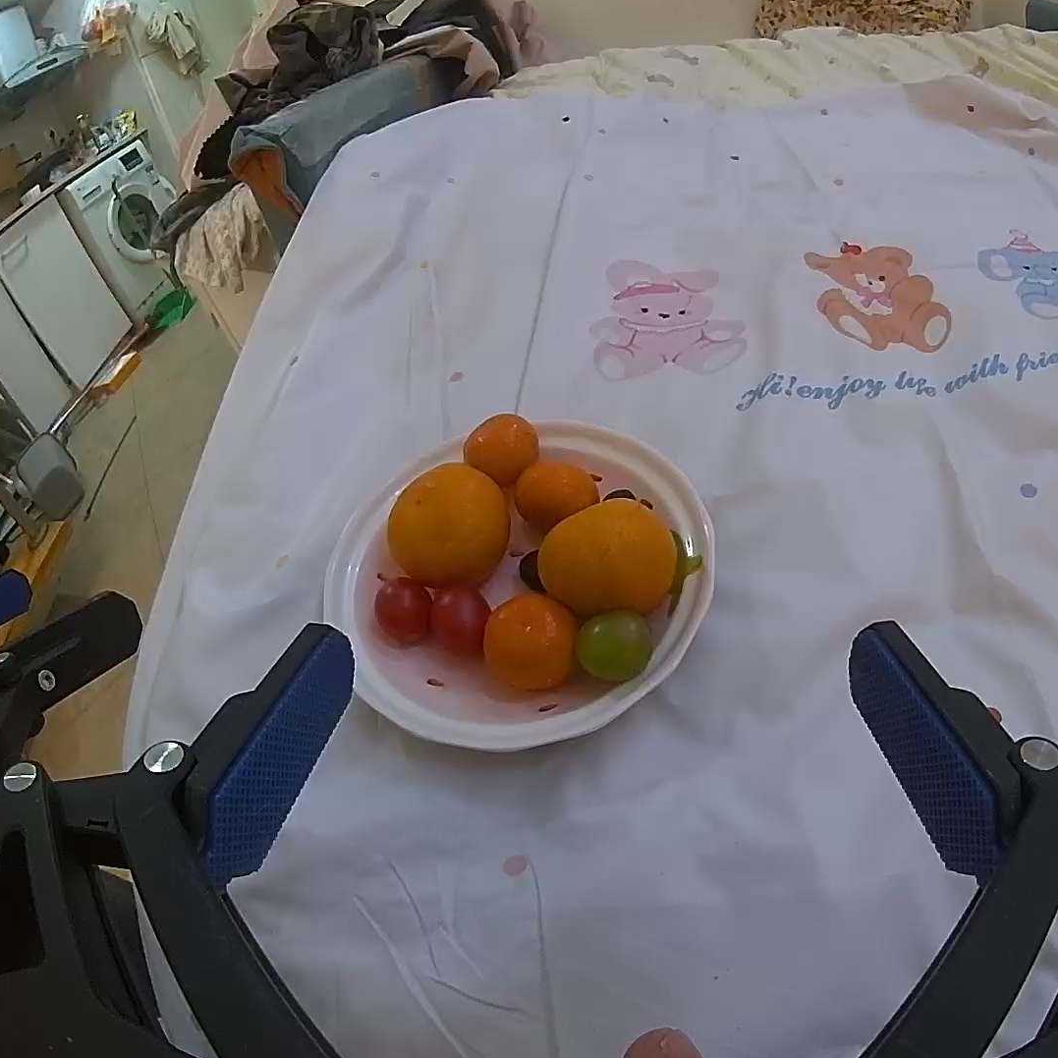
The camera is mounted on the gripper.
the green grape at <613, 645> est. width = 0.031 m.
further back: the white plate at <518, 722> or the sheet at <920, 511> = The sheet.
